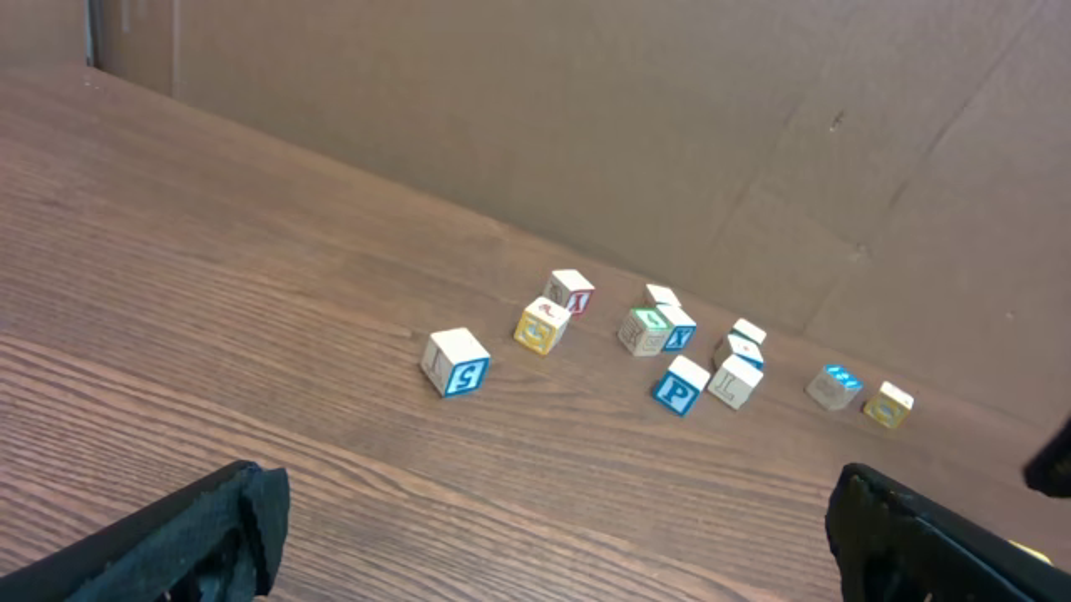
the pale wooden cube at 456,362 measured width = 4 cm.
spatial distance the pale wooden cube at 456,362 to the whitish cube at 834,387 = 38 cm.
